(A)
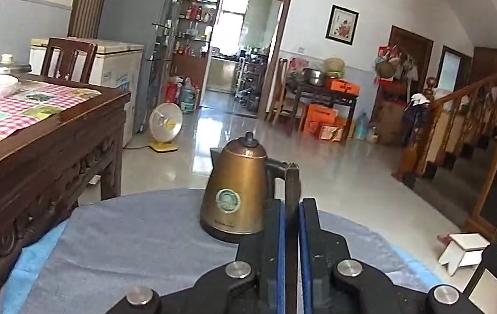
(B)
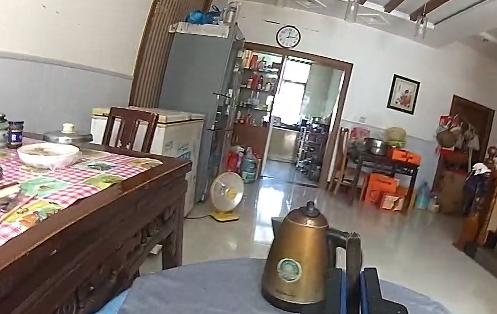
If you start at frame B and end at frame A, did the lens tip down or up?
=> Down
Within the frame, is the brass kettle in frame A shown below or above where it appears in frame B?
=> Above
